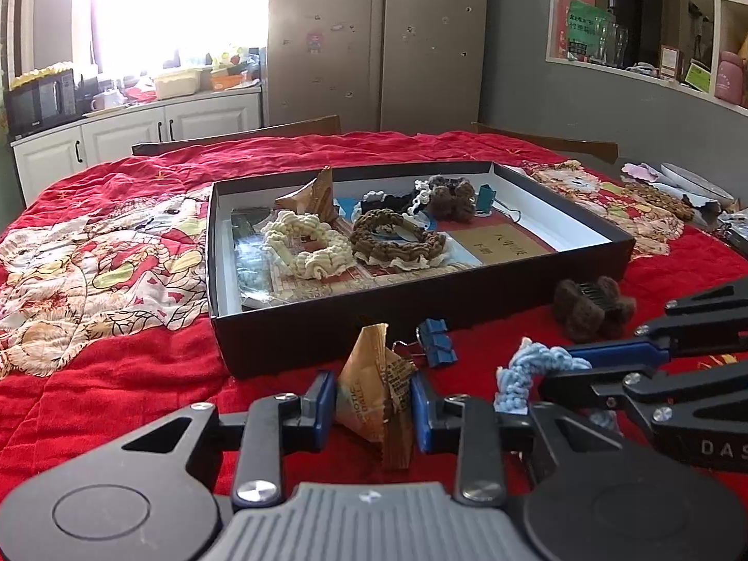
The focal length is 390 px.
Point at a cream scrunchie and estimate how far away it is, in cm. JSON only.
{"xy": [330, 260], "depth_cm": 25.6}
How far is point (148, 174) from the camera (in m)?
0.479
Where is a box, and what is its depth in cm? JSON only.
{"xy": [308, 333], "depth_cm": 19.2}
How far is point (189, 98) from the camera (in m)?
1.487
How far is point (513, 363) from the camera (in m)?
0.170
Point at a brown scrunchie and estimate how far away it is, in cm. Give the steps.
Location: (431, 241)
Edge pixels: (353, 226), (441, 251)
Span in the image = sqrt((441 - 353)^2 + (251 - 226)^2) = 91 px
Physical span: about 7.2 cm
Distance = focal length * physical span / span in the image = 390 * 7.2 / 91 = 30.9 cm
